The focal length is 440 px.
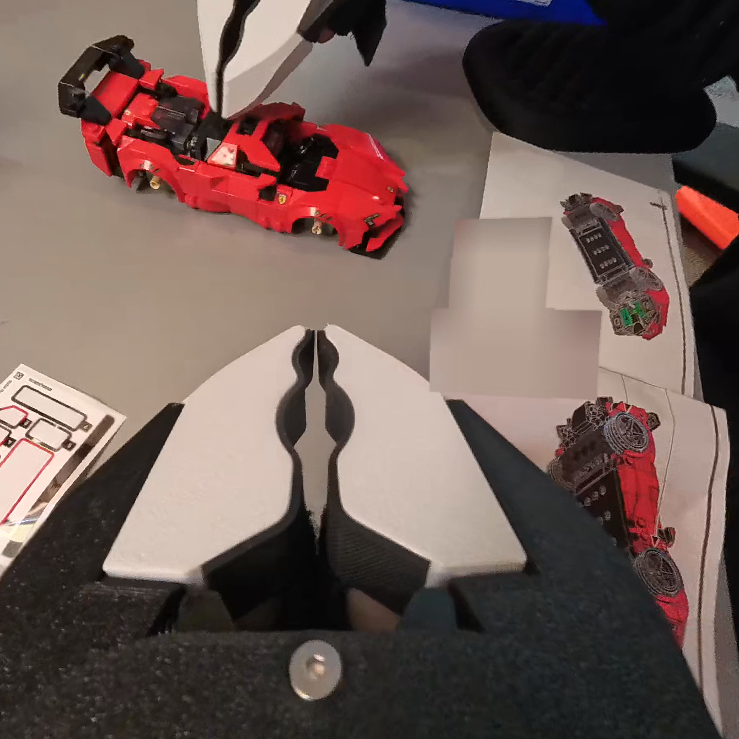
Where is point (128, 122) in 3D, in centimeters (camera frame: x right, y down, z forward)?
(-12.4, -12.7, 21.0)

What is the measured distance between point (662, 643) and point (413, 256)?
216 mm

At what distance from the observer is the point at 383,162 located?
24.6 centimetres

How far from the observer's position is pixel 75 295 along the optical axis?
194mm

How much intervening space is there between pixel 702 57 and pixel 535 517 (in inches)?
13.24

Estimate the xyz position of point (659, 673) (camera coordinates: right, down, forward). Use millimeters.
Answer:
(33, 36, 58)

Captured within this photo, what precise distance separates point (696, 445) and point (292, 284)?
7.72 inches

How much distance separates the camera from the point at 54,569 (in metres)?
0.060

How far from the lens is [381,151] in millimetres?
247

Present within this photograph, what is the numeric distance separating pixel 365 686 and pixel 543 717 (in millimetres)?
18

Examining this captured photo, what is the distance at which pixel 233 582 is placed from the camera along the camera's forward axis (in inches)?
2.59

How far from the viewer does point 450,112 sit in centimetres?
31.7

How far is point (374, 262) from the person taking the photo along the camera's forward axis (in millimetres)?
245

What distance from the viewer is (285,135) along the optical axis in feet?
0.764

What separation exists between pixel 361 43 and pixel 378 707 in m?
0.249

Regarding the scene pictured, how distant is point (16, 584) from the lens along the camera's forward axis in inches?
2.28

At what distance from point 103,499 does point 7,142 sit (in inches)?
10.31

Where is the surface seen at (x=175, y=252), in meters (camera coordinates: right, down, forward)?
(-0.101, -0.061, 0.217)
